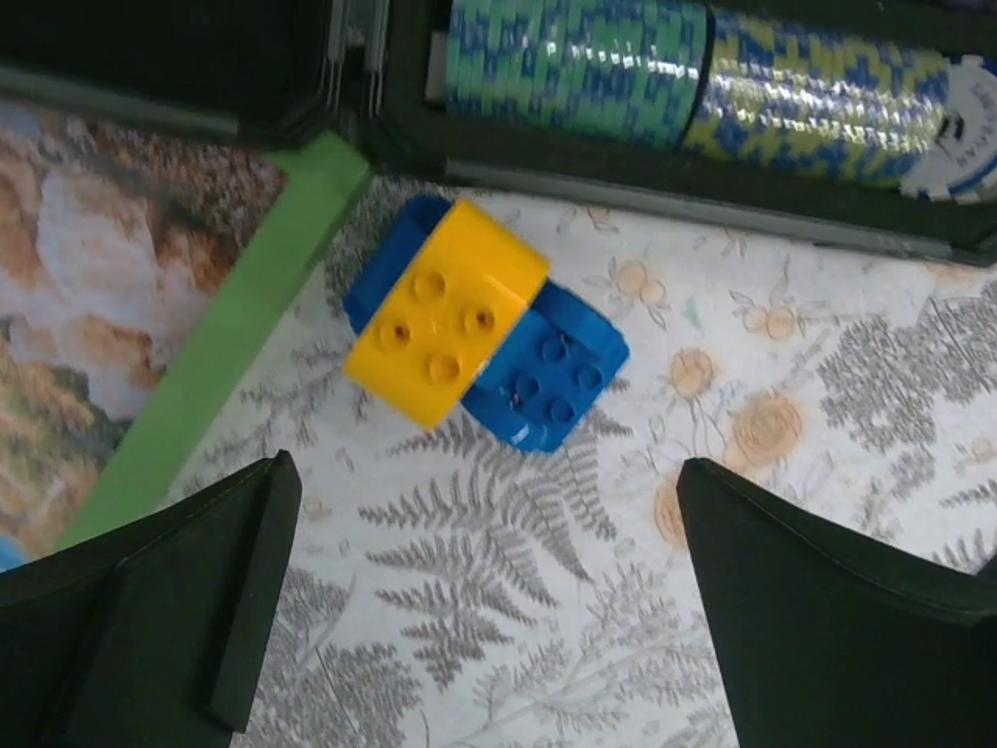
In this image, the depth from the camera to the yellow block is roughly 17.8 cm.
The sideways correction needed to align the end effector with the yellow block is 0.6 cm left.
